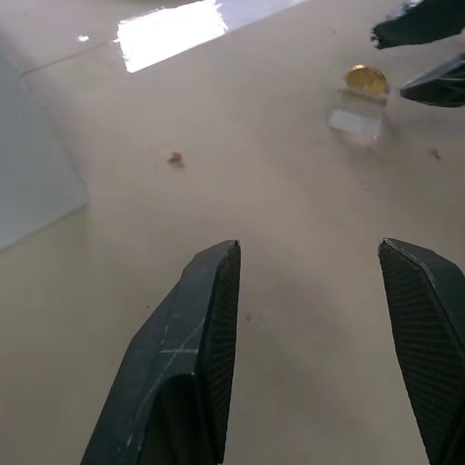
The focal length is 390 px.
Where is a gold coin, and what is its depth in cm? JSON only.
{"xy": [365, 79], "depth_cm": 24.5}
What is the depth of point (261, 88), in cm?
24.6
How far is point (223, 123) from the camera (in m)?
0.227
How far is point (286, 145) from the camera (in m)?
0.220
